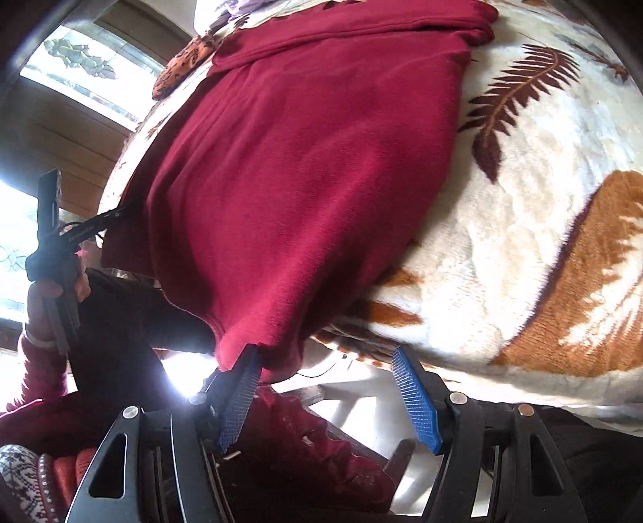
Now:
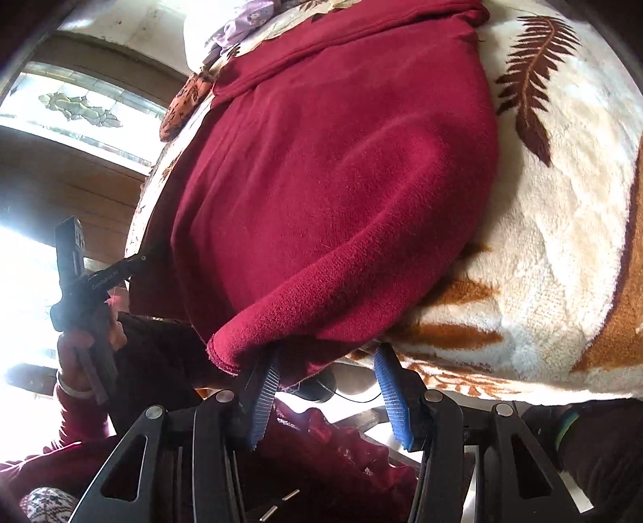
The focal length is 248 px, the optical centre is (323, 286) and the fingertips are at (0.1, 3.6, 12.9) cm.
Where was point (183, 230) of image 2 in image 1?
[160, 193]
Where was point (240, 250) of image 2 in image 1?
[210, 217]
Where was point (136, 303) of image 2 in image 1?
[106, 258]
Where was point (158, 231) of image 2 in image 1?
[136, 190]
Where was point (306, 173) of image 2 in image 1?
[278, 158]
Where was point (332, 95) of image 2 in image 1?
[319, 87]
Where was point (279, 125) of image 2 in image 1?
[265, 108]
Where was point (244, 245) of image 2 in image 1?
[215, 213]
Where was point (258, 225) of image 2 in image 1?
[230, 197]
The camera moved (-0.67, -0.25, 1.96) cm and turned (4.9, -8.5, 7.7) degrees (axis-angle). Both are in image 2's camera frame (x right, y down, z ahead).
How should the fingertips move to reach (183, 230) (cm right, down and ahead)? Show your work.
Same point in image 1: (160, 193)
Lens distortion: too large to triangulate
Estimated depth: about 19.0 cm
Right of the camera: about -12.3 cm
Down from the camera: about -4.9 cm
Offset = (right, down, depth) - fingertips = (-12.3, -4.9, 19.0) - (0.1, 3.6, 12.9) = (-12.4, -8.5, 6.1) cm
Is that point where the fingertips would close? no
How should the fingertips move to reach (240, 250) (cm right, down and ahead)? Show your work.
Same point in image 1: (210, 217)
Lens distortion: too large to triangulate
Estimated depth: about 14.7 cm
Right of the camera: about -5.2 cm
Down from the camera: about -2.2 cm
Offset = (right, down, depth) - fingertips = (-5.2, -2.2, 14.7) - (0.1, 3.6, 12.9) = (-5.3, -5.8, 1.8) cm
Is that point where the fingertips would close? no
